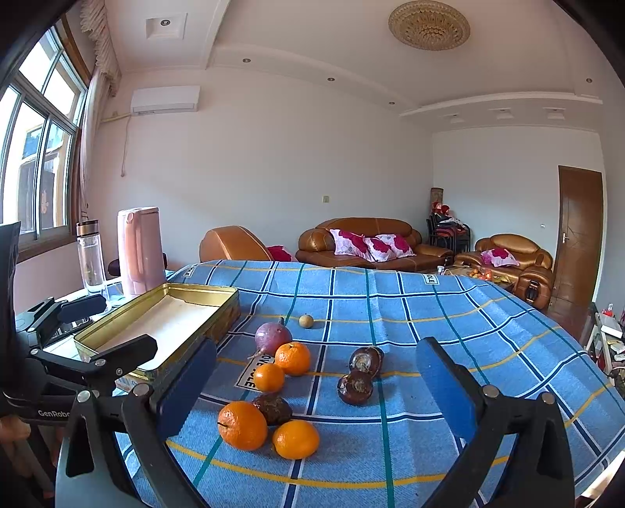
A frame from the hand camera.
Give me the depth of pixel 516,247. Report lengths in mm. 2576 mm
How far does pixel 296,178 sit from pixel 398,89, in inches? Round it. 82 in
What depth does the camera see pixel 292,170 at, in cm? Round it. 276 cm
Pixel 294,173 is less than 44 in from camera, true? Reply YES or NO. NO
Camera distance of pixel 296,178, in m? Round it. 2.81 m
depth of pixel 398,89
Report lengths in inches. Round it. 104 in
